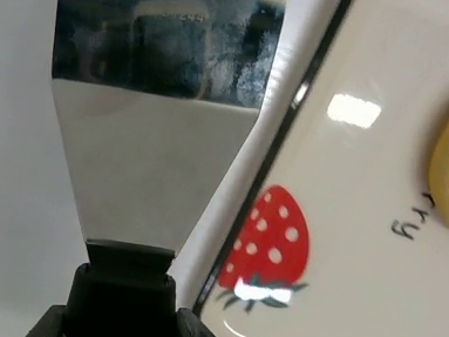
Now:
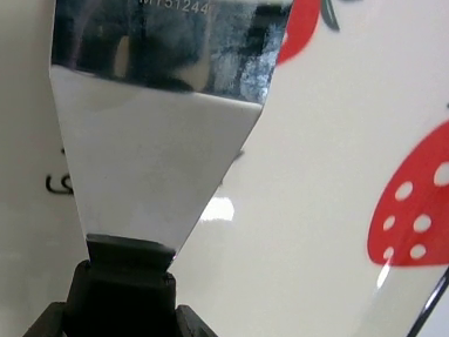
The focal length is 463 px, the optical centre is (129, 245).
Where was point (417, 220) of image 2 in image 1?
out of view
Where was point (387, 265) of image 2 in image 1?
out of view
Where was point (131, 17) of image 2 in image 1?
moved
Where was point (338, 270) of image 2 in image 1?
out of view
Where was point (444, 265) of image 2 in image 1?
out of view
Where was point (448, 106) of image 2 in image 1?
out of view
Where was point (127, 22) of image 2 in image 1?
moved
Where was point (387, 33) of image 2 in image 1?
out of view
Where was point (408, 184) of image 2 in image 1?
out of view
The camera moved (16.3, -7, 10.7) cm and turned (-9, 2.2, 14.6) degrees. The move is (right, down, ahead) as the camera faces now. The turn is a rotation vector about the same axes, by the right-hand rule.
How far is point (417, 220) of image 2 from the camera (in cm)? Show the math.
In image 1: out of view, so can't triangulate
Depth ≈ 19.1 cm
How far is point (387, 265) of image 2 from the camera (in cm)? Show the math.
In image 1: out of view, so can't triangulate
Depth ≈ 20.3 cm
